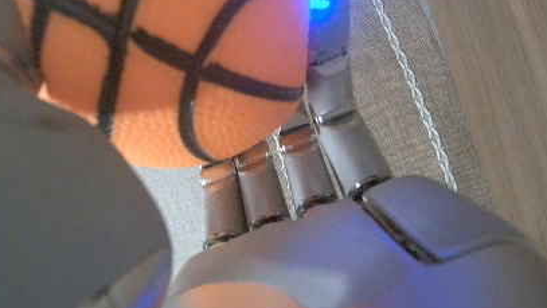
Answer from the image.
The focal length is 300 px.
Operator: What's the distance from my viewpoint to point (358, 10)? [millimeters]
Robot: 458 millimeters
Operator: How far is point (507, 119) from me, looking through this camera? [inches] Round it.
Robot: 12 inches
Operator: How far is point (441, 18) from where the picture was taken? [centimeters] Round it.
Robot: 39 centimeters
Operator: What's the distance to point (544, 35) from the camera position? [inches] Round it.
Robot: 9 inches
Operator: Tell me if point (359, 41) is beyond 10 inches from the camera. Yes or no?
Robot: yes
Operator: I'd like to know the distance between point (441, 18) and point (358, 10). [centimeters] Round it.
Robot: 12 centimeters
